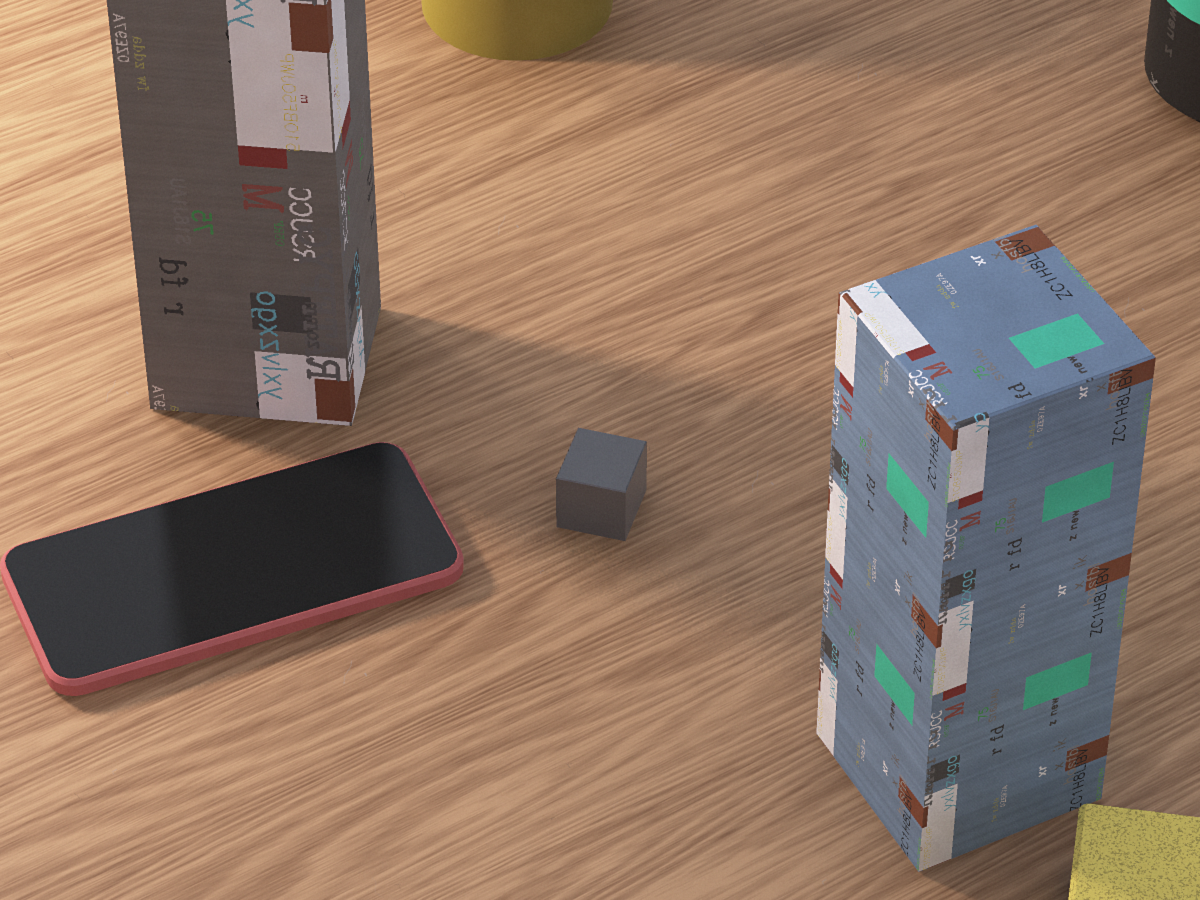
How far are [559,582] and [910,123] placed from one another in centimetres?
28.9

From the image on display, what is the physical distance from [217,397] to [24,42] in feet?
0.79

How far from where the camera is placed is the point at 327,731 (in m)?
1.39

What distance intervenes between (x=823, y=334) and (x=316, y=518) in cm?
21.2

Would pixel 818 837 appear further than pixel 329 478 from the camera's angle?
No

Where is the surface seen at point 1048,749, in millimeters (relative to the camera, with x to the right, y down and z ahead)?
(146, 97, 1331)

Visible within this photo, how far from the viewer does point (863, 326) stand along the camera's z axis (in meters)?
1.24

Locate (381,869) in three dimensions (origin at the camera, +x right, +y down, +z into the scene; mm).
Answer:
(-72, 137, 1343)

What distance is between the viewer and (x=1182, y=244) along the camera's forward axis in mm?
1569

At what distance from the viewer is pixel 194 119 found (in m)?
1.40

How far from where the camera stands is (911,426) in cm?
123.0

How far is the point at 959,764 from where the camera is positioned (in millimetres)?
1313

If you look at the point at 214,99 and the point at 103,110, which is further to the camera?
the point at 103,110

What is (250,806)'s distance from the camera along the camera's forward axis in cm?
136.3

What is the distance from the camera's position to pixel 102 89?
163.9 centimetres

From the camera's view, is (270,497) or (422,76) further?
(422,76)

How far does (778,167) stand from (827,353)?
10.9 cm
